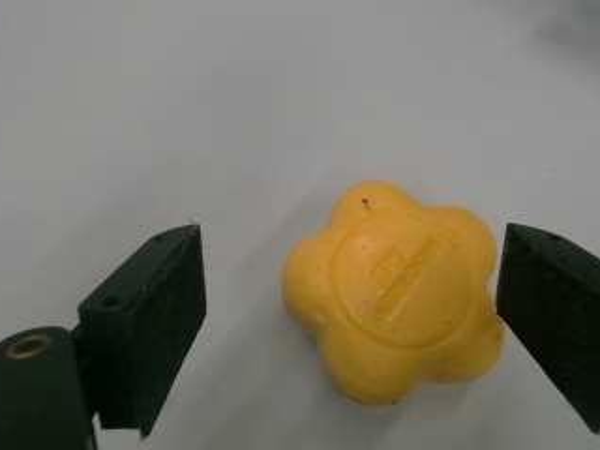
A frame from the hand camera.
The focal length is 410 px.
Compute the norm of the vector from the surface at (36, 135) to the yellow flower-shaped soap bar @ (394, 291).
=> Straight line: 162 mm.
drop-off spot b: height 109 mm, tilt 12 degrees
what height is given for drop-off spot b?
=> the height given for drop-off spot b is 109 mm.
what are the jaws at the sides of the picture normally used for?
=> gripping and picking things up
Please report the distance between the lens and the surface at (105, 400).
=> Around 67 mm.
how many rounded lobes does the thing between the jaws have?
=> five
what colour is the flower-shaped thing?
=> yellow
